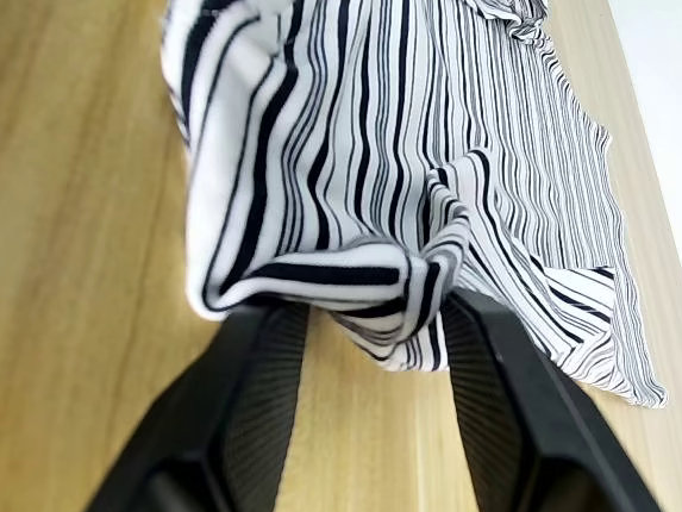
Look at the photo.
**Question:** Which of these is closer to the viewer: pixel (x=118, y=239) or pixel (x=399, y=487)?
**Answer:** Pixel (x=118, y=239)

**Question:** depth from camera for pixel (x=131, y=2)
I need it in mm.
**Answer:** About 115 mm

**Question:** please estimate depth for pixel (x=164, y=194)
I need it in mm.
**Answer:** About 105 mm

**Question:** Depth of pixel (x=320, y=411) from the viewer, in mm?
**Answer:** About 121 mm

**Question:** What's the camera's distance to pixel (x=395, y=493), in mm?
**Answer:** About 132 mm

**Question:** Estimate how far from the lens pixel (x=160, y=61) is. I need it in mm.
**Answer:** About 115 mm

